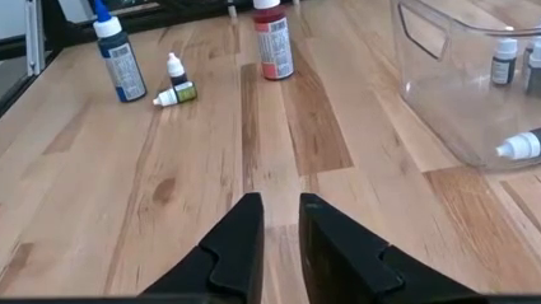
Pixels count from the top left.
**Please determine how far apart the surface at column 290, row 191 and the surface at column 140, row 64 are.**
About 36.9 centimeters

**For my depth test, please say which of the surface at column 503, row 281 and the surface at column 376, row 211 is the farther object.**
The surface at column 376, row 211

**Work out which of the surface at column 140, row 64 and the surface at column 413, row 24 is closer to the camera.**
The surface at column 413, row 24

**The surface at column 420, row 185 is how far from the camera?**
About 29.9 centimeters

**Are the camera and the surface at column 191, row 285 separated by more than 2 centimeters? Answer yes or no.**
Yes

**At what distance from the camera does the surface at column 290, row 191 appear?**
About 31.4 centimeters

